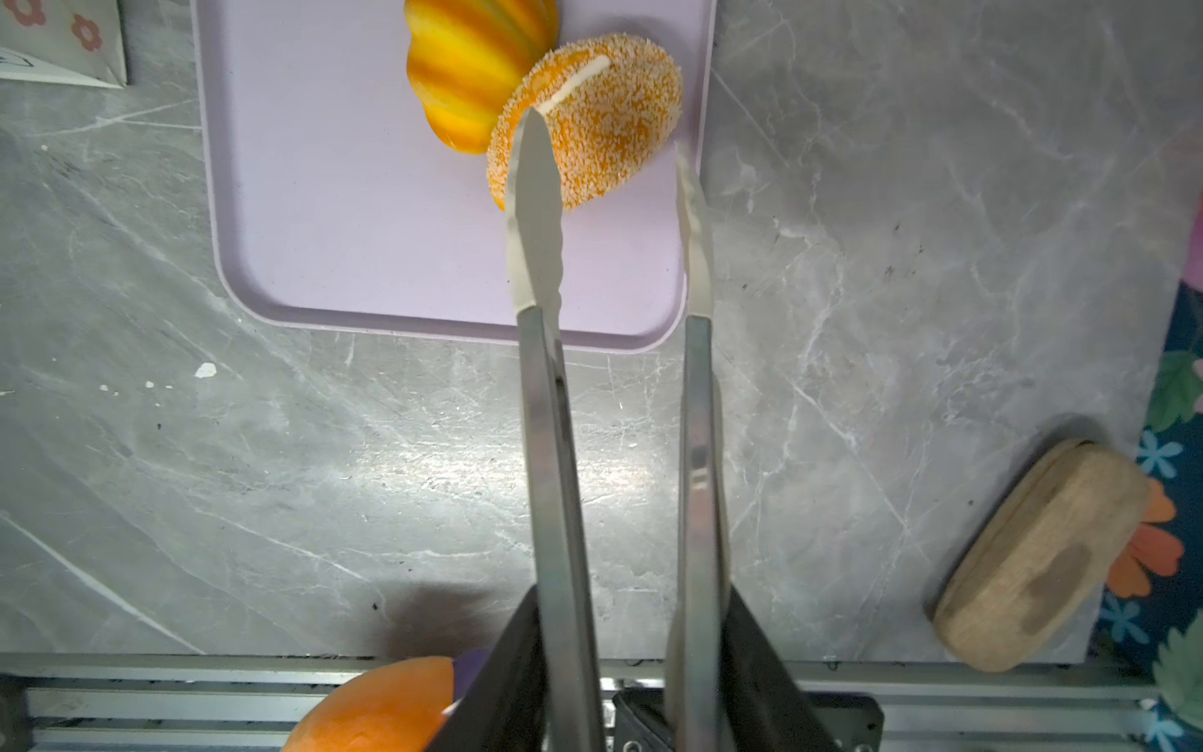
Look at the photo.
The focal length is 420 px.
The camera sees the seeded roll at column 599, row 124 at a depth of 195 mm.
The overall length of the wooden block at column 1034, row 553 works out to 160 mm.
